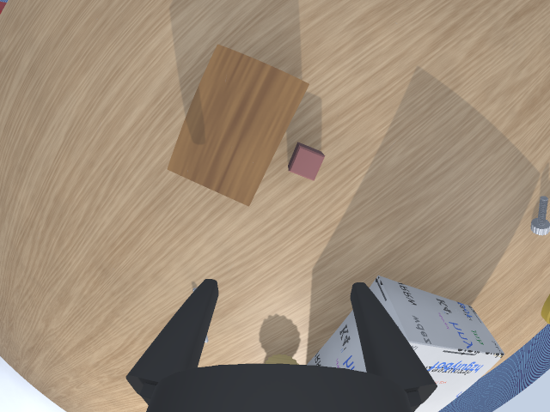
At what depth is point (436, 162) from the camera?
18.2 centimetres

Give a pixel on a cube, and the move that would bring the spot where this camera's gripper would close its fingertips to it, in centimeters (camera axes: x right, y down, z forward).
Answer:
[306,161], offset (1.5, -7.0, 3.7)

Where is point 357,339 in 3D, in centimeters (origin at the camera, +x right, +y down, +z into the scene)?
(7.0, 11.3, 20.5)

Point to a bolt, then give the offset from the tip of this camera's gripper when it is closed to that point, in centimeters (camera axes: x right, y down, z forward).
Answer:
(540, 222), offset (26.7, -2.5, 5.2)

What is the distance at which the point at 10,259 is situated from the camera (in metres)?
0.236

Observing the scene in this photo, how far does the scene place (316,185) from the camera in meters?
0.192

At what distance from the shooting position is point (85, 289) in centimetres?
24.1

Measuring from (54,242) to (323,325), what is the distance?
291 millimetres

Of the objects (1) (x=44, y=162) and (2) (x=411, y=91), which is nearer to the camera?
(2) (x=411, y=91)

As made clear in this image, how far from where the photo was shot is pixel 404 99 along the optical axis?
0.547 feet

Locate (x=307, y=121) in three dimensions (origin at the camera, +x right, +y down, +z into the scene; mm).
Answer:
(22, -57, 176)

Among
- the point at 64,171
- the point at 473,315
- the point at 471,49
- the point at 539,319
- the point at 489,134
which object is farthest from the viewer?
the point at 539,319

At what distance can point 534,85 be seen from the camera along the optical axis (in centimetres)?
14.9

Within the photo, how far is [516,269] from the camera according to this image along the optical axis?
8.71 inches

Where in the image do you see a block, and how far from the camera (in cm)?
(235, 124), 13.2 cm

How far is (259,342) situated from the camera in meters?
0.255

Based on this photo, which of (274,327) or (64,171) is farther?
(274,327)

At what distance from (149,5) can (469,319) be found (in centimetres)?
38.9

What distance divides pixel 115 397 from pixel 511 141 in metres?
0.660

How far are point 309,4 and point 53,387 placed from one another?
0.808 m

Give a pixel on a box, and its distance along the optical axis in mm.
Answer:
[430,334], 163 mm
